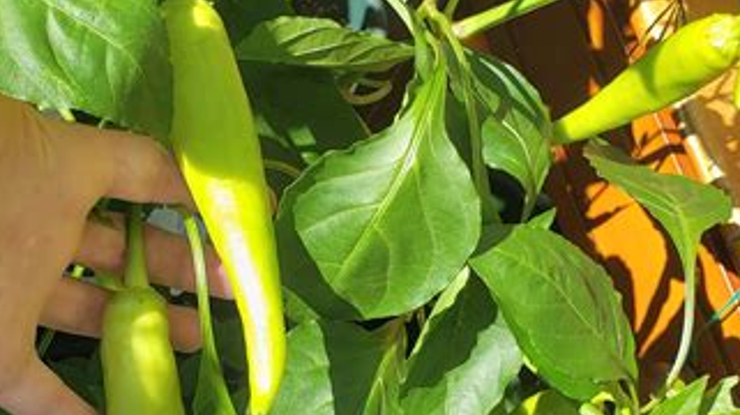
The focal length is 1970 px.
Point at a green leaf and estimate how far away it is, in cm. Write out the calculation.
Pixel: (383, 217)
Endpoints: (312, 307), (443, 77)
Size in the image = sqrt((443 - 312)**2 + (307 - 77)**2) = 265 px
Actual size ~ 6.9 cm
Distance = focal length * actual size / size in the image = 1970 * 6.9 / 265 = 51.3 cm
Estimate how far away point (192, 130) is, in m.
0.52
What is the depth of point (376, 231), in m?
0.51
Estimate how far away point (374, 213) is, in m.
0.51
